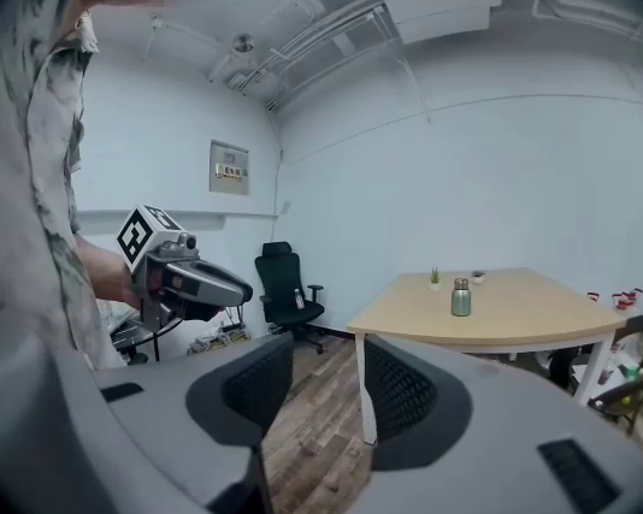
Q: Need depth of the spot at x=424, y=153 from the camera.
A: 1307 millimeters
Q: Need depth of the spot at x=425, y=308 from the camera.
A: 716 millimeters
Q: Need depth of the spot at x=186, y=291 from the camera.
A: 185 millimeters
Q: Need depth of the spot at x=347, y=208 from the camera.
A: 1801 millimeters
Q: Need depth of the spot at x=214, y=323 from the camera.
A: 1600 millimeters
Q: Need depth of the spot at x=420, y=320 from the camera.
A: 625 millimeters
